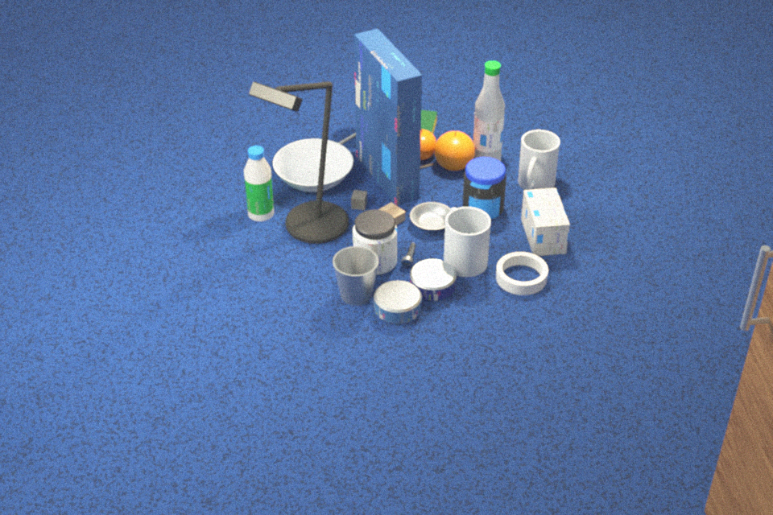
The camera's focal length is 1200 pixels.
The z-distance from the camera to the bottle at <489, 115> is 8ft.
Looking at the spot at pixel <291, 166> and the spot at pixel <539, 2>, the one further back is the spot at pixel <539, 2>.
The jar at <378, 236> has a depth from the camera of 7ft.
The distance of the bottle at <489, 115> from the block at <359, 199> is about 1ft.
